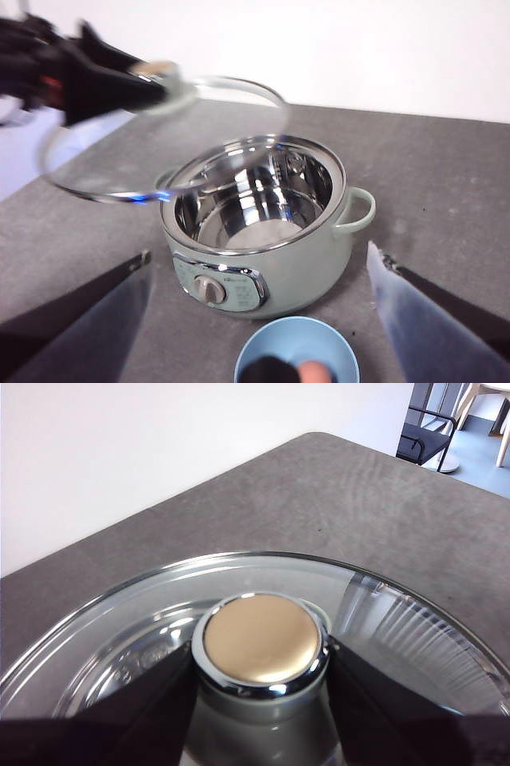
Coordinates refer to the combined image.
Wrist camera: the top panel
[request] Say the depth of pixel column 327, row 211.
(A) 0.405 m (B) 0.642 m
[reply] (A)
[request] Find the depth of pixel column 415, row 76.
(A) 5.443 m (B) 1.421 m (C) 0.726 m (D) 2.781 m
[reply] (C)
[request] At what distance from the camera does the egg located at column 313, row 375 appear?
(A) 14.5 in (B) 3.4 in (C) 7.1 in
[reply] (A)
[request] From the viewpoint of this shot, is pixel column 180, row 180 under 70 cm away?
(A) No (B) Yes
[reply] (B)
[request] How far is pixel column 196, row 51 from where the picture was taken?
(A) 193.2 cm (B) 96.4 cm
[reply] (B)
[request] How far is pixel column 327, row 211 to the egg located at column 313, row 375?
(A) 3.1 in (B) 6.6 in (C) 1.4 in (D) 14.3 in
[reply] (B)
